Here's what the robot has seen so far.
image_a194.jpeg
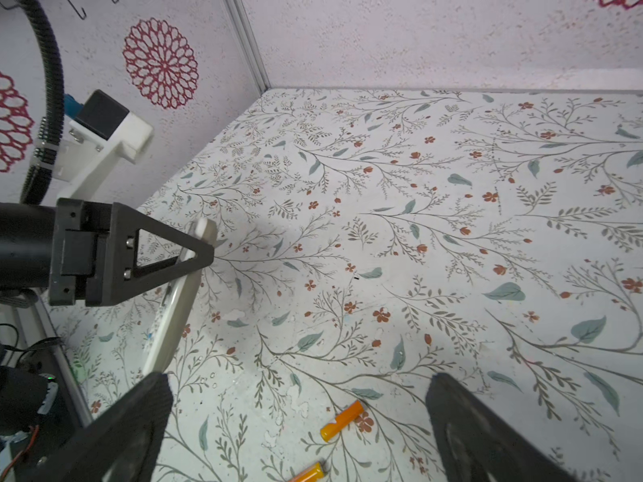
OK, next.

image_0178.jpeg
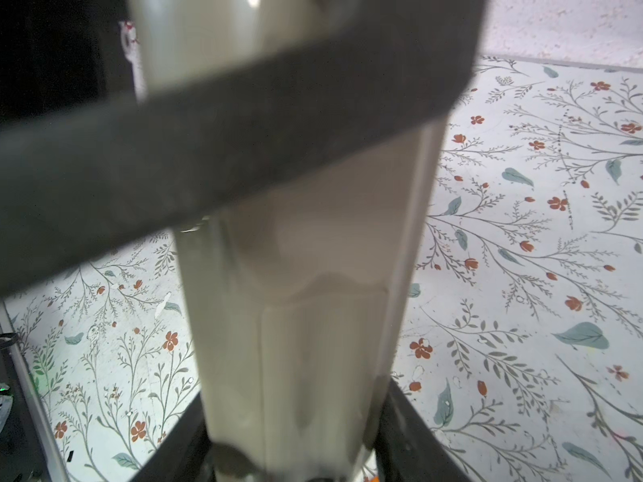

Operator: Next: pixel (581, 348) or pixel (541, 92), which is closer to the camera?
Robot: Going with pixel (581, 348).
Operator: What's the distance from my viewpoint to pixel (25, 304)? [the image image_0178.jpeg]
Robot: About 34.8 cm.
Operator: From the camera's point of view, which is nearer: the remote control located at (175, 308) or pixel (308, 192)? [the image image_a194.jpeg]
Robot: the remote control located at (175, 308)
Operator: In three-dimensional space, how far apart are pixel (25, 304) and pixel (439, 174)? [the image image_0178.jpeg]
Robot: Around 58.1 cm, point to point.
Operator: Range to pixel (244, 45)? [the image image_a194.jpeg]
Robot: It's 73.1 cm away.
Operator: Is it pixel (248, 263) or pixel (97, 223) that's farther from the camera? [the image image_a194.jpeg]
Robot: Farther: pixel (248, 263)
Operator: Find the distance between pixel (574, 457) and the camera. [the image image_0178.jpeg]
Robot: Roughly 19.9 cm.
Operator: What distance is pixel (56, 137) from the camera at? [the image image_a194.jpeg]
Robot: It's about 18.1 cm away.
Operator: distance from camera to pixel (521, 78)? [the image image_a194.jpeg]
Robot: Close to 48.6 cm.
